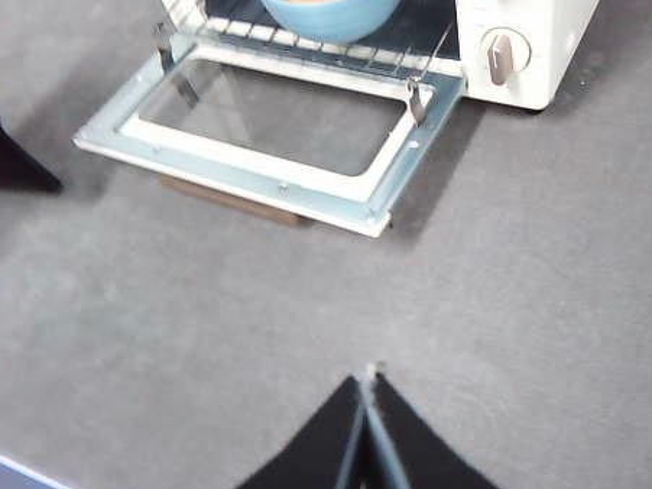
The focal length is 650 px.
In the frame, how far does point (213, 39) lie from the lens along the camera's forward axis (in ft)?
2.03

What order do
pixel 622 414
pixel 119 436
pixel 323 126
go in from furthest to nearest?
pixel 323 126
pixel 119 436
pixel 622 414

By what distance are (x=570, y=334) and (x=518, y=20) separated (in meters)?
0.21

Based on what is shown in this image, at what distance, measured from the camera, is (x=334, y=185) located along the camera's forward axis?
479mm

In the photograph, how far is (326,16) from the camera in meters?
0.45

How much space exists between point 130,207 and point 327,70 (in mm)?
206

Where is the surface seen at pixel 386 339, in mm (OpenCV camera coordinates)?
(42, 66, 446)

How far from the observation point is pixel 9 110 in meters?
0.69

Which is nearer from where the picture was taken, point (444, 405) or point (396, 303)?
point (444, 405)

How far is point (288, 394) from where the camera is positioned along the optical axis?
0.44m

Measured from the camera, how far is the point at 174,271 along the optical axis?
523 millimetres

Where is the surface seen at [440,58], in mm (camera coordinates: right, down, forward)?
(90, -147, 515)

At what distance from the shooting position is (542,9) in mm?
426

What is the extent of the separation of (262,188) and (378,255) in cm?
9.9

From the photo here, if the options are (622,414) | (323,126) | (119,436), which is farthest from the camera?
(323,126)

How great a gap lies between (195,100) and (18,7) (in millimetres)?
321

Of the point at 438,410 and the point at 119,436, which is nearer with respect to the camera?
the point at 438,410

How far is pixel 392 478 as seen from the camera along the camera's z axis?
0.296 feet

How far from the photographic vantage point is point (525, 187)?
49.1cm

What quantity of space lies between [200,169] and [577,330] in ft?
0.98

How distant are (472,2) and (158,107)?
12.97 inches

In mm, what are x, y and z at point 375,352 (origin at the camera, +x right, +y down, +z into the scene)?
(34, 74, 442)
